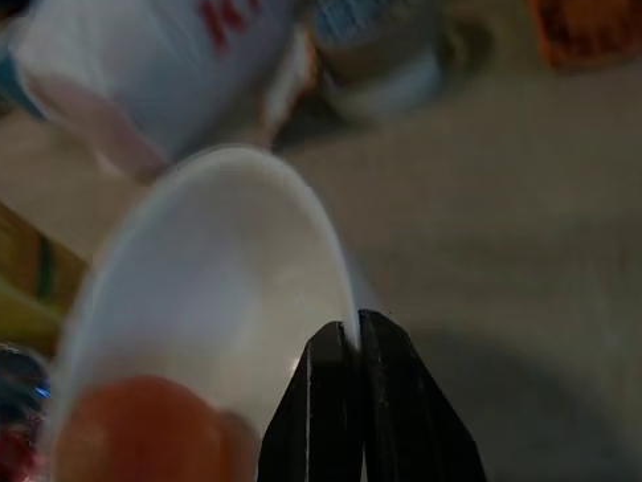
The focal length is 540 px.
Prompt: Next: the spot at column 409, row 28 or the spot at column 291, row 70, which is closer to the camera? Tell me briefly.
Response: Should be the spot at column 409, row 28.

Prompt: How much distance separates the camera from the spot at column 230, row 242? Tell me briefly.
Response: 17.1 centimetres.

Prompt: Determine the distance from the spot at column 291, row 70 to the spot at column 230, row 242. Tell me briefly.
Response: Around 18.2 centimetres.

